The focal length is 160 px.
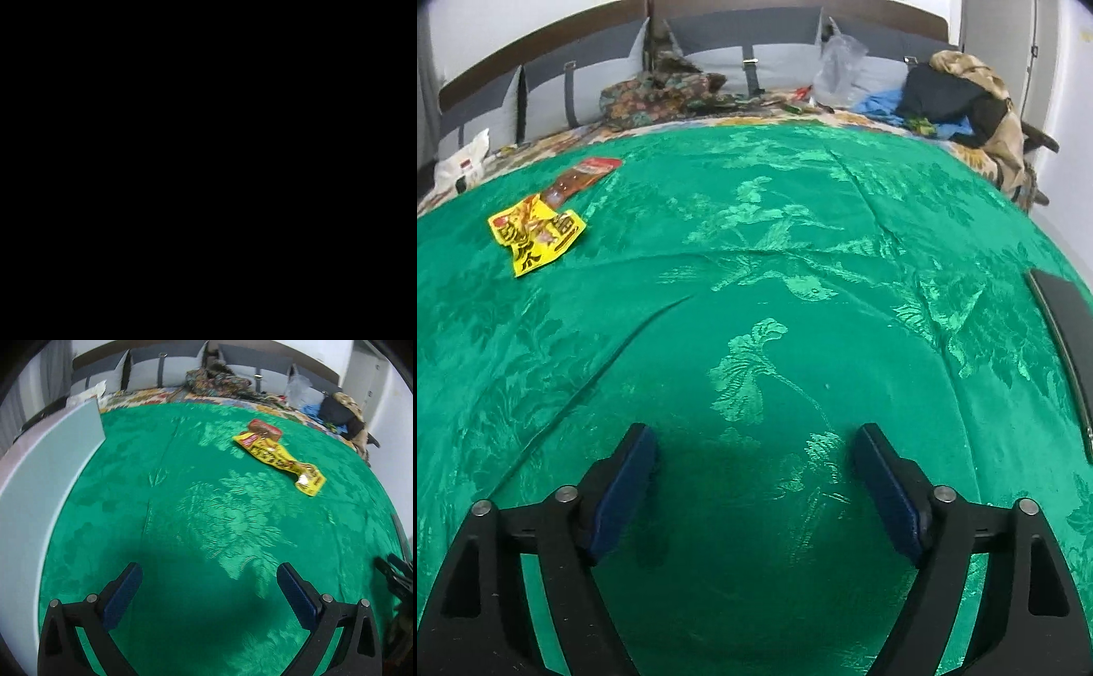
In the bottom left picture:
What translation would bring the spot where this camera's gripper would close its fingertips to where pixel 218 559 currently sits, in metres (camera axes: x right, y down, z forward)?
(0.010, 0.003, 0.012)

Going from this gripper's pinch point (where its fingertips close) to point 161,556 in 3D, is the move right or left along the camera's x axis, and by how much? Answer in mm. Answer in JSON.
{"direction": "left", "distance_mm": 42}

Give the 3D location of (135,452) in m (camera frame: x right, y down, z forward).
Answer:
(-0.118, -0.107, 0.224)

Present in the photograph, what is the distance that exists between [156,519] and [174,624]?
10.4 centimetres

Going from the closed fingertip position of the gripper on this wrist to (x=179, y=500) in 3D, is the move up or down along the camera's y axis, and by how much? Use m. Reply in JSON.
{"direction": "up", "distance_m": 0.054}

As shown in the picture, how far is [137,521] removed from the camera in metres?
0.157

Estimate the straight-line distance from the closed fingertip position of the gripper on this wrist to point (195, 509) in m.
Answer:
0.061

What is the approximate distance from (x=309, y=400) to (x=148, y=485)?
1.386 m

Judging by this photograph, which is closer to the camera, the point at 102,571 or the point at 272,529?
the point at 102,571

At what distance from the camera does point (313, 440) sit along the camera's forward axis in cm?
34.2

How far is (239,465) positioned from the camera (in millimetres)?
221

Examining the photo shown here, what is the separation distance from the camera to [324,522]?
17.8 centimetres

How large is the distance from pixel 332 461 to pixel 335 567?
293 mm

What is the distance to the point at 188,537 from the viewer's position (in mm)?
153

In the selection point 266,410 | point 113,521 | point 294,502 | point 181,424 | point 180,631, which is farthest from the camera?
point 266,410

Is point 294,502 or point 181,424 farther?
point 181,424

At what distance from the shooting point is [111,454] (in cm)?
22.1

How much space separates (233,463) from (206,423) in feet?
0.481

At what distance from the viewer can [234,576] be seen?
0.135m

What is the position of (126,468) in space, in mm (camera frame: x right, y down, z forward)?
(-118, -71, 202)

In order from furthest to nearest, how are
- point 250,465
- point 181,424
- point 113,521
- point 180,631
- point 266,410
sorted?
1. point 266,410
2. point 181,424
3. point 250,465
4. point 113,521
5. point 180,631

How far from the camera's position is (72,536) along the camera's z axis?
0.446 feet

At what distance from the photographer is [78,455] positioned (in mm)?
177

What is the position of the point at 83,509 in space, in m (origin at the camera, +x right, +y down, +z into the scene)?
(-0.158, -0.010, 0.157)

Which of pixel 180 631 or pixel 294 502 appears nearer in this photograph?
pixel 180 631

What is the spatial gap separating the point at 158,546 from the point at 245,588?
89 mm
